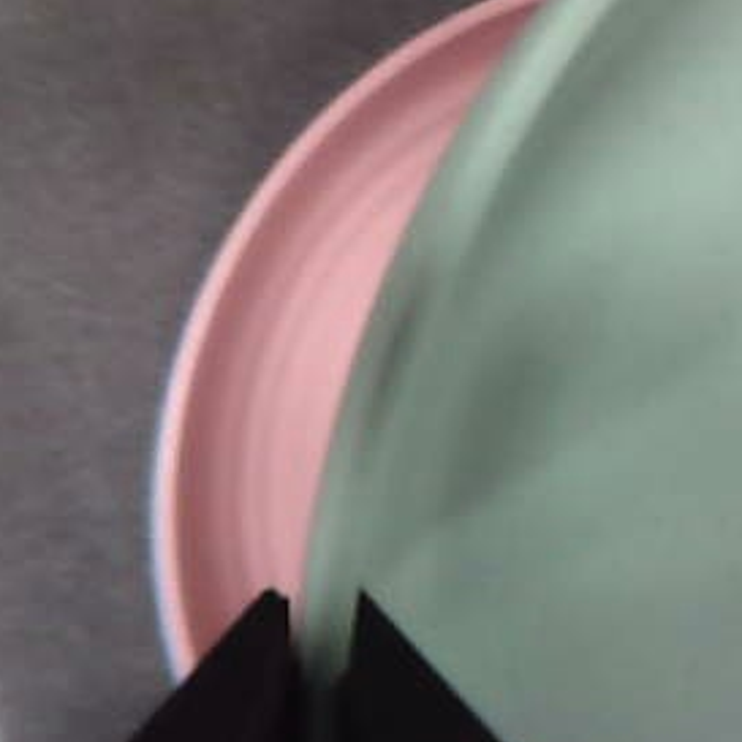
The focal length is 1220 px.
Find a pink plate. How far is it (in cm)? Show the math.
Position in the image: (281, 303)
Edges: (166, 641), (418, 36)
Apparent size = √((418 - 166)² + (641 - 36)²) = 655 px
Real size ≈ 11.6 cm
Depth = focal length × real size / apparent size = 1220 × 11.6 / 655 = 21.6 cm
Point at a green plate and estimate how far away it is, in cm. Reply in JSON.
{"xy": [740, 466], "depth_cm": 14.2}
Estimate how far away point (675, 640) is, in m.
0.144
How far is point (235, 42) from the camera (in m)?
0.248
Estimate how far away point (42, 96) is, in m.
0.243
